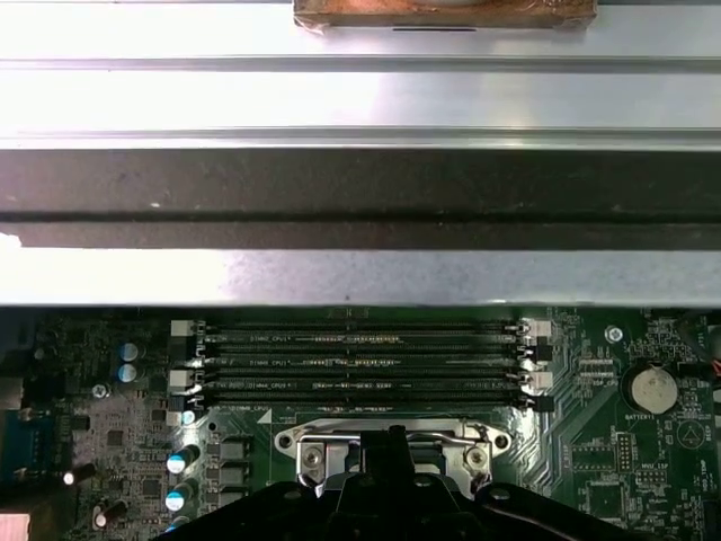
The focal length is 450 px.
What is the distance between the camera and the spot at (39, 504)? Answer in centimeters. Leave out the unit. 17.0
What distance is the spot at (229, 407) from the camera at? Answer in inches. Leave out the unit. 7.7
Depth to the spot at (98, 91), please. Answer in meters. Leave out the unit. 0.231
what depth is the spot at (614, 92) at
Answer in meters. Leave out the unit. 0.233
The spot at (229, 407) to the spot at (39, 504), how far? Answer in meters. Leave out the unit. 0.077
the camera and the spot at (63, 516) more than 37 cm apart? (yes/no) No.
